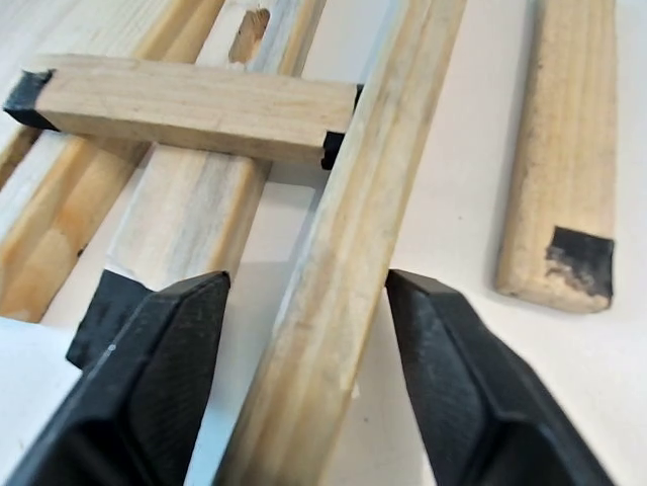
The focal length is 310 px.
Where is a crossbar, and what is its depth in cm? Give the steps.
Location: (192, 100)
Opposite edges: (174, 145), (185, 64)
Span in the image = sqrt((185 - 174)^2 + (145 - 64)^2) = 82 px
Physical span ≈ 3.0 cm
Depth = focal length * physical span / span in the image = 310 * 3.0 / 82 = 11.3 cm
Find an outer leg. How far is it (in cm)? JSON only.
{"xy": [354, 232], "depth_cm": 8.6}
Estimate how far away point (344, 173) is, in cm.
9.2
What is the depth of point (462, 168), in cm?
11.7
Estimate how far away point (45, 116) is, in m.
0.111
